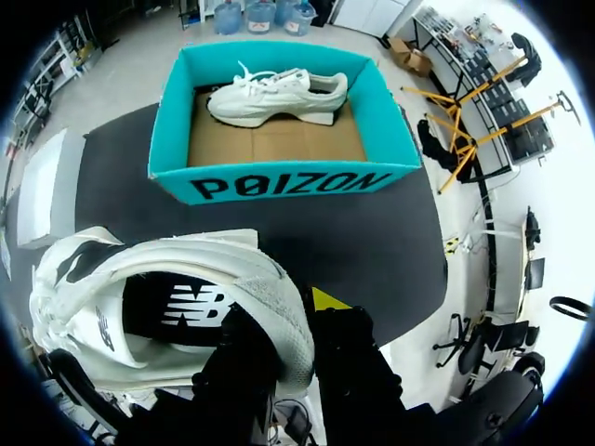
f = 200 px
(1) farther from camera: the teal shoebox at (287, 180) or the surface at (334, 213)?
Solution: surface at (334, 213)
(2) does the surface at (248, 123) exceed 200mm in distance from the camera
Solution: Yes.
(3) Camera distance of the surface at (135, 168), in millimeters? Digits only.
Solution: 309
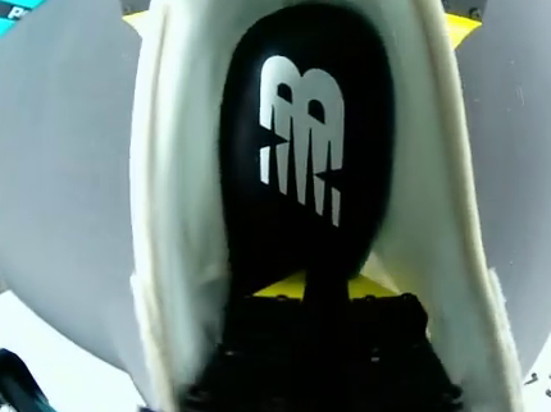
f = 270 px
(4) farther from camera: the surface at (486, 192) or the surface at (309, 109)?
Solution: surface at (486, 192)
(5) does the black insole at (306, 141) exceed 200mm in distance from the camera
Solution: No.
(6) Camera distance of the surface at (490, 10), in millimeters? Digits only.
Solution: 89
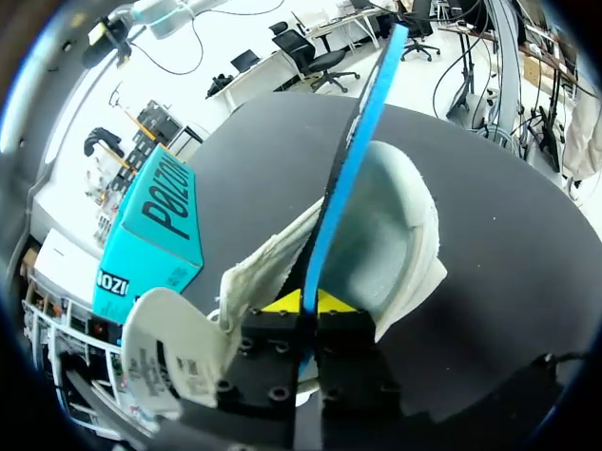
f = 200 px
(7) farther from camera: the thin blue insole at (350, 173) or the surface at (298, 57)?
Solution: surface at (298, 57)
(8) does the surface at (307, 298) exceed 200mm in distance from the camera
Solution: No.
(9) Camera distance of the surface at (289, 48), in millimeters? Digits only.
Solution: 1573
